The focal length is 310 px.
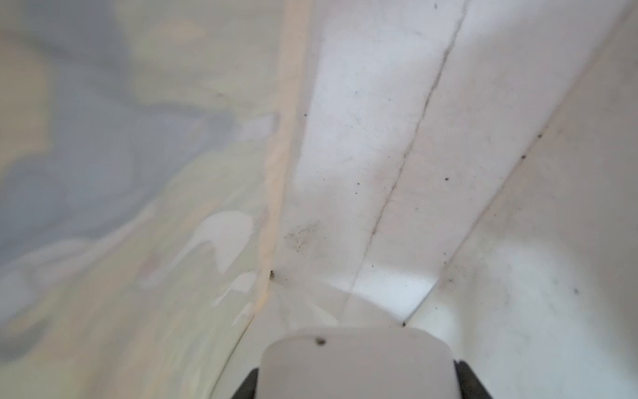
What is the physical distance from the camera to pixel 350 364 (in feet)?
0.24

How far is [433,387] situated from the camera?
0.07 meters

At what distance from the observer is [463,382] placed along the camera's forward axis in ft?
0.26

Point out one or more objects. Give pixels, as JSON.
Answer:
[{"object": "canvas bag", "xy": [610, 144]}]

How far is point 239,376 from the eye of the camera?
0.23 m

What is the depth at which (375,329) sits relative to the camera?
0.08 m

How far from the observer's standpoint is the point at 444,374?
7.1cm

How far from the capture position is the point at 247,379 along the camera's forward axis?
0.292ft

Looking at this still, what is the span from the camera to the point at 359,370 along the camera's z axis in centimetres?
7.1
